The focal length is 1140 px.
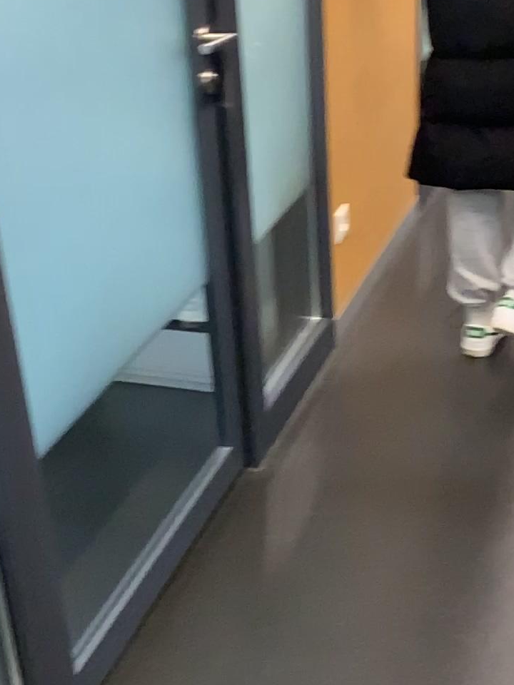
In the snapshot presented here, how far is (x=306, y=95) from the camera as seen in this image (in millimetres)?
2769

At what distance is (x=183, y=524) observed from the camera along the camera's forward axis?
240cm

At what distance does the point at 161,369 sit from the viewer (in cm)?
305

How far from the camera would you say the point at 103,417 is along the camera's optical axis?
9.51ft

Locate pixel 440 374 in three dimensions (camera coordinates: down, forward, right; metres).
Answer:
(0.08, 3.03, 0.48)

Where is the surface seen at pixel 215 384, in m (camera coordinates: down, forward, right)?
(0.10, 2.58, -0.09)

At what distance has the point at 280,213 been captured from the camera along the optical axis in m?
2.81

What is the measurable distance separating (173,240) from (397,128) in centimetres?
141

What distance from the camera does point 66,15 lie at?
5.65 feet

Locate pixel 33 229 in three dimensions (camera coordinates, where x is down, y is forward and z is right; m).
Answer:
(-0.17, 1.70, -0.34)

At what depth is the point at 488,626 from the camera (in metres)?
2.16

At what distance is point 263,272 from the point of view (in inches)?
112

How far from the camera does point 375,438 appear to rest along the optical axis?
2776 millimetres
